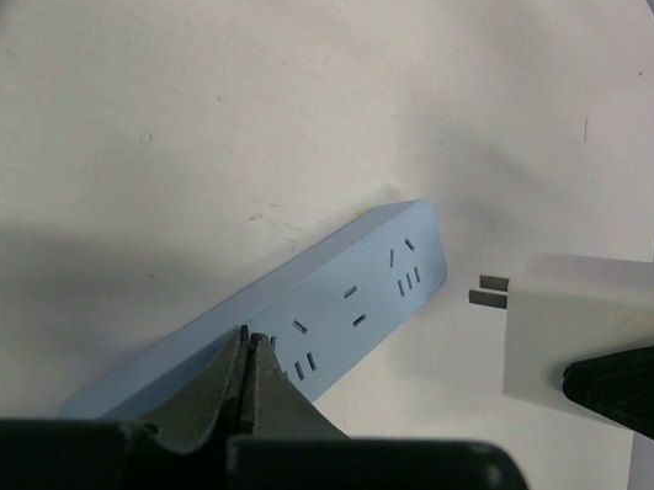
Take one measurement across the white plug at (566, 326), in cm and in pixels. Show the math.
Real size: about 5.5 cm
Endpoints: (559, 409), (573, 257)
Apparent size = sqrt((573 - 559)^2 + (409 - 257)^2) = 153 px
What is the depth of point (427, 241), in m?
0.214
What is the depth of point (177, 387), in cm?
14.2
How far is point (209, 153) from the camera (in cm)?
17.3
